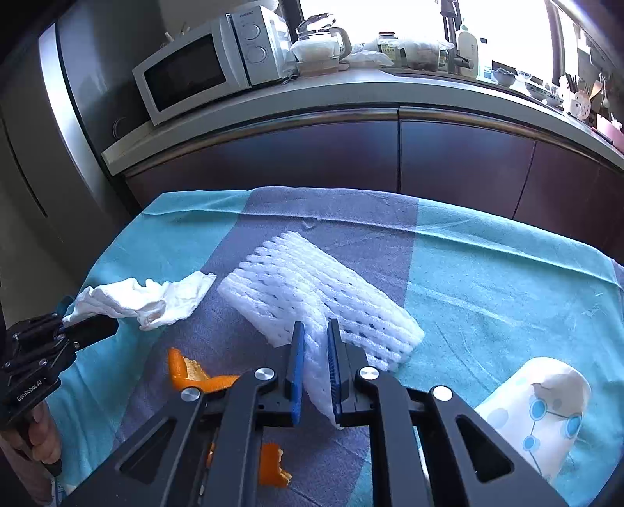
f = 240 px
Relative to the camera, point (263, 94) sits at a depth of 37.7 centimeters.
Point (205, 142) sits 41.8 centimeters from the camera.
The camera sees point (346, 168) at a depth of 44.8 centimeters.
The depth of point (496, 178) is 39.0 centimeters.
